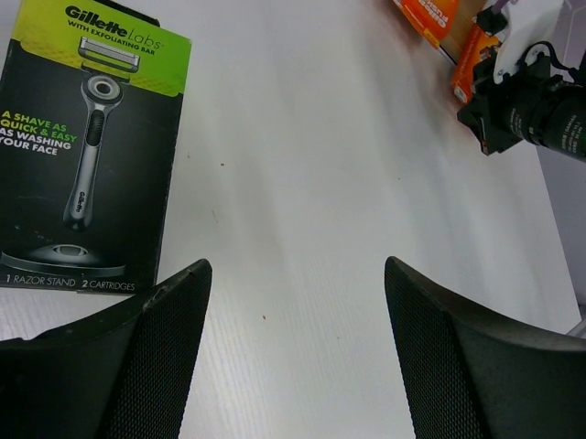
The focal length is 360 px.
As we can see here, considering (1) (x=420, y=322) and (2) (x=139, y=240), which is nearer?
(1) (x=420, y=322)

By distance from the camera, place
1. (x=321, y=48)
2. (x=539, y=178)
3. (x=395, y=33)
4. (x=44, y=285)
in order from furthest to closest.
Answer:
1. (x=539, y=178)
2. (x=395, y=33)
3. (x=321, y=48)
4. (x=44, y=285)

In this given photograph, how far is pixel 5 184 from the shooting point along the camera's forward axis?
0.619 ft

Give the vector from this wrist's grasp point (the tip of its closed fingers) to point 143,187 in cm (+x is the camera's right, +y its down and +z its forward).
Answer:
(-9.6, -3.9, 7.5)

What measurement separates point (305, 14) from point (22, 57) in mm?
278

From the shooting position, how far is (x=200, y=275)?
0.131 m

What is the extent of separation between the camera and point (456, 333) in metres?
0.080

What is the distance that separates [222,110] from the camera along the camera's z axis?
319mm

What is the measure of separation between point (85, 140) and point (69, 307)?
11.4 cm

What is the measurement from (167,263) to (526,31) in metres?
0.371

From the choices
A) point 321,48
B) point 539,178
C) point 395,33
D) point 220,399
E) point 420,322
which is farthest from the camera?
point 539,178

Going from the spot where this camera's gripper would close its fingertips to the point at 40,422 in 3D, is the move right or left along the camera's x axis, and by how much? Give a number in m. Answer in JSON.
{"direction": "left", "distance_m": 0.039}

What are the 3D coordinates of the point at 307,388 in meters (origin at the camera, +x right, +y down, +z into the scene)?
(0.008, 0.151, 0.322)

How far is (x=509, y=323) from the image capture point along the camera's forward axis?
81mm

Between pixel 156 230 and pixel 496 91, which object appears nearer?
pixel 156 230

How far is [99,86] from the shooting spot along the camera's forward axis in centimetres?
22.0

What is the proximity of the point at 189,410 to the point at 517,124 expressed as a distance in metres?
0.388

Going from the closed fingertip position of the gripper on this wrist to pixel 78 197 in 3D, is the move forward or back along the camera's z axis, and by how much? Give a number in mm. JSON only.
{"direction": "forward", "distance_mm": 56}

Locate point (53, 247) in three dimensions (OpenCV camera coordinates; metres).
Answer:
(-0.135, 0.015, 0.195)

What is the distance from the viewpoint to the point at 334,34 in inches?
15.85

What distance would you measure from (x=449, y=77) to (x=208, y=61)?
1.159 ft

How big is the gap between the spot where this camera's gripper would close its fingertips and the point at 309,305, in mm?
195

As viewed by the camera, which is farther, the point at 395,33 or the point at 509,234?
the point at 509,234

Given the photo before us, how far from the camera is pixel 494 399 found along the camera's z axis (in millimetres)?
64

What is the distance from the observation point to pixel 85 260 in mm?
202

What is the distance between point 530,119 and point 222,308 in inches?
12.87

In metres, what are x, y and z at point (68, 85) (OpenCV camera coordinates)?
(-0.137, -0.081, 0.212)
